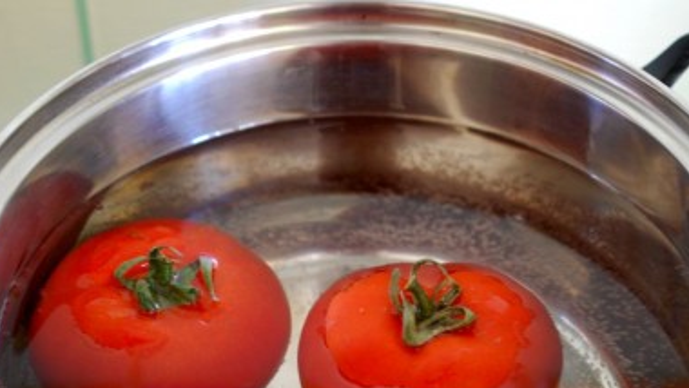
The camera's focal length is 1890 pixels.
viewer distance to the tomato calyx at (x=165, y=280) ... 54.4 cm
